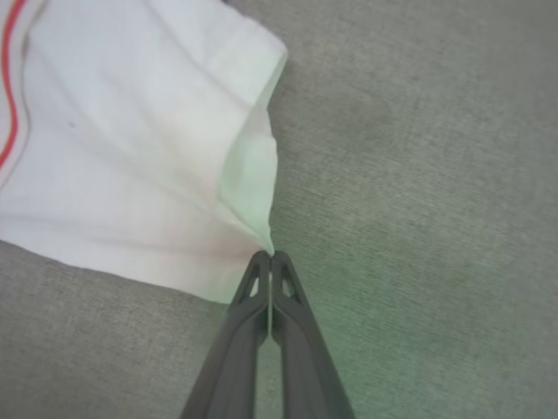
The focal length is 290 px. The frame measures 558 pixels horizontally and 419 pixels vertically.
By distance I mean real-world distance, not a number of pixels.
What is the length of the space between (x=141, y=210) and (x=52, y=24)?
3.77 inches

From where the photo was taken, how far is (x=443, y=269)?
135 mm

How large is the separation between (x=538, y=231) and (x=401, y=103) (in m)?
0.092

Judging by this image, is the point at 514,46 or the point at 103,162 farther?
the point at 514,46

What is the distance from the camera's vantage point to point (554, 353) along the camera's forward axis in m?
0.140

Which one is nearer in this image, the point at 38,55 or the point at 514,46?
the point at 38,55

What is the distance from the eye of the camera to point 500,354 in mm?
137

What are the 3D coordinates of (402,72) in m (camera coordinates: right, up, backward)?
(0.060, 0.067, -0.141)

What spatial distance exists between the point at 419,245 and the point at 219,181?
0.095 metres

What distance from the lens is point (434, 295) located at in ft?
0.440

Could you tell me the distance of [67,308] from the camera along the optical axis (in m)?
0.123

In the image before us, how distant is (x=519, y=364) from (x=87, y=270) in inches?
8.17

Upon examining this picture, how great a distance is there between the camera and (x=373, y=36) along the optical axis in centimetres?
14.1

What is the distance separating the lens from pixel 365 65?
0.139 m

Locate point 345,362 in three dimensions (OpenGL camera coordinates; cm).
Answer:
(3.0, -7.0, -13.1)

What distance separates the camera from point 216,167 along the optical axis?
0.376 ft

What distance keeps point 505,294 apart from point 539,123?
89mm

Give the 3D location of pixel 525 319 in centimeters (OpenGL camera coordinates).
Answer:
(11.8, -5.3, -13.8)

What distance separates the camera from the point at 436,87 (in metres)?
0.142

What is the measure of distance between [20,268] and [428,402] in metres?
0.198
